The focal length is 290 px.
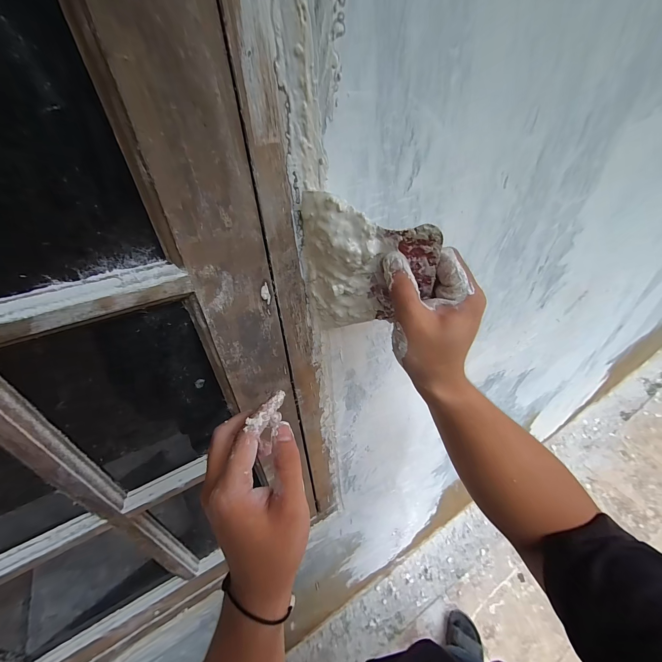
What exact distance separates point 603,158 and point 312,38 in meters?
0.443

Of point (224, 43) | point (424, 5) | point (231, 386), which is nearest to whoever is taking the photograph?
point (224, 43)

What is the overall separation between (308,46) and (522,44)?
0.675 ft

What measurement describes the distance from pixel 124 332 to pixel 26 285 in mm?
60

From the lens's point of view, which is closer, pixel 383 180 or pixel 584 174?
pixel 383 180

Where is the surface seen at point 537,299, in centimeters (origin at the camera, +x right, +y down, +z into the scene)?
(37.7, -5.7, 52.5)

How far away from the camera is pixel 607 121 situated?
0.359 metres

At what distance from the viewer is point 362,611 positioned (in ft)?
3.392

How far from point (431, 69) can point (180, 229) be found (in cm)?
22.0

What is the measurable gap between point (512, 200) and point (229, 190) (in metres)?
0.328

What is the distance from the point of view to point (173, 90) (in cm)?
15.8

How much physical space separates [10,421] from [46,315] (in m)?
0.090

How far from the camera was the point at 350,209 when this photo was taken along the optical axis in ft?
0.678

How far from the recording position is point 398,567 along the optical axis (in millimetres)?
1123

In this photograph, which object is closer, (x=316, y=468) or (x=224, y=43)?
(x=224, y=43)

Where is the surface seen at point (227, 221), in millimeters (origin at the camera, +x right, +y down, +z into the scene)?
(-74, -78, 205)

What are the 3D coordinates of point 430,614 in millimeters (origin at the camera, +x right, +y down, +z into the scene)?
(351, 1000, 1016)

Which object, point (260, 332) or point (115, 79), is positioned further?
point (260, 332)

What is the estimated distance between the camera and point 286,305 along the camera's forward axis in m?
0.264

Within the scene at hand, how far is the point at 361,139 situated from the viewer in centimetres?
21.9

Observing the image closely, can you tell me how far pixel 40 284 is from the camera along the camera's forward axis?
0.180 metres

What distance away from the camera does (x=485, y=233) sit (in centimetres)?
35.1

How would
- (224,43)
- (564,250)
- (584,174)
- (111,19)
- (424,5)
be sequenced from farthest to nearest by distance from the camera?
1. (564,250)
2. (584,174)
3. (424,5)
4. (224,43)
5. (111,19)
